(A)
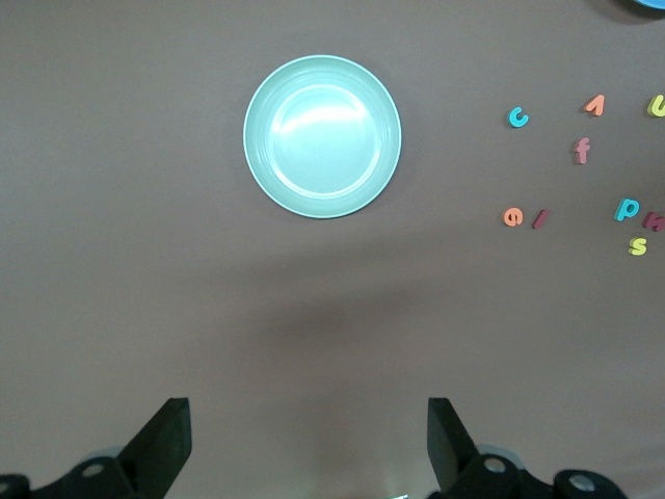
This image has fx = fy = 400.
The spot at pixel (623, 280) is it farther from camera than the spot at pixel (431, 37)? Yes.
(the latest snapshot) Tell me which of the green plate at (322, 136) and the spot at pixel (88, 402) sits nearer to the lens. The green plate at (322, 136).
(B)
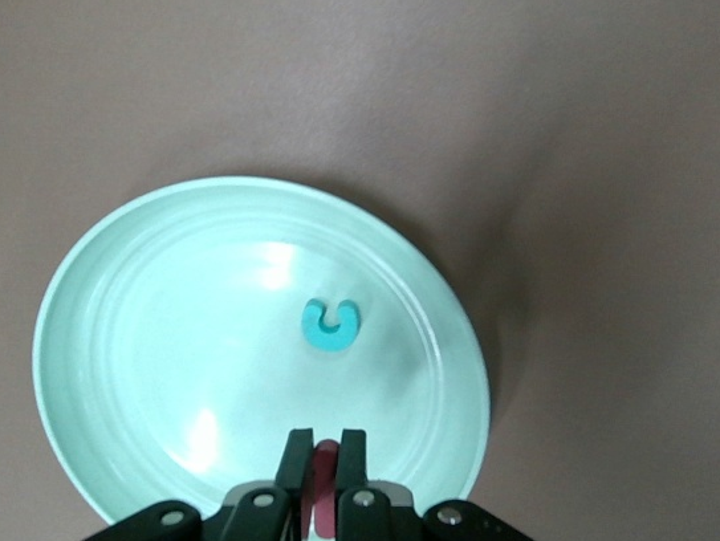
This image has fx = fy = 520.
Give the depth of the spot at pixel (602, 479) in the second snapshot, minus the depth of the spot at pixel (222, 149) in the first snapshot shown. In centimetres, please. -28.9 centimeters.
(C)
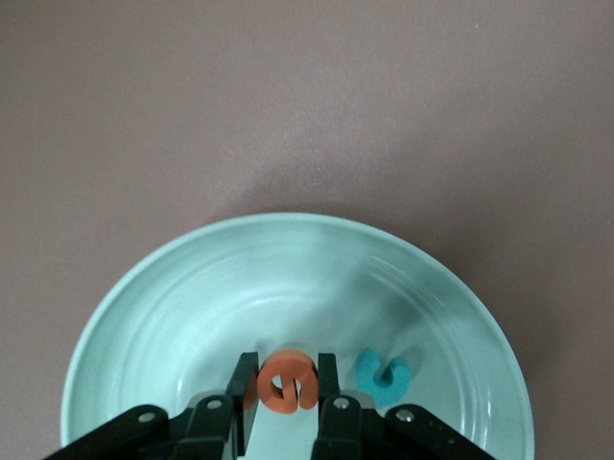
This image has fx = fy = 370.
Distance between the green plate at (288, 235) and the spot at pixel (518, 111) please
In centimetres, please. 11.5 centimeters.
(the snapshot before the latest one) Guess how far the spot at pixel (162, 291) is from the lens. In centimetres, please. 22.7 centimeters.
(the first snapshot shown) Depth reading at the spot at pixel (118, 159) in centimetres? 52.3 centimeters.
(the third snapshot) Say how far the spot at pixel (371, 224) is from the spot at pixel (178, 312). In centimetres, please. 9.6 centimeters.
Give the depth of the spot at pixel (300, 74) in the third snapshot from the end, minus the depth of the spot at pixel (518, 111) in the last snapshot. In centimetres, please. 33.4 centimeters.
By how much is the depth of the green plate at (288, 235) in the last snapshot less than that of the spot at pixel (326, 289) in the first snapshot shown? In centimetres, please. 41.5 centimeters.
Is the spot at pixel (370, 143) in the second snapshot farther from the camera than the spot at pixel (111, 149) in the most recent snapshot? Yes.
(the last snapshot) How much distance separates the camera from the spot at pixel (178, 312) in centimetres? 16.8 centimeters.
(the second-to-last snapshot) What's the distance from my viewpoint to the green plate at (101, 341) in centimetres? 23.3 centimeters.
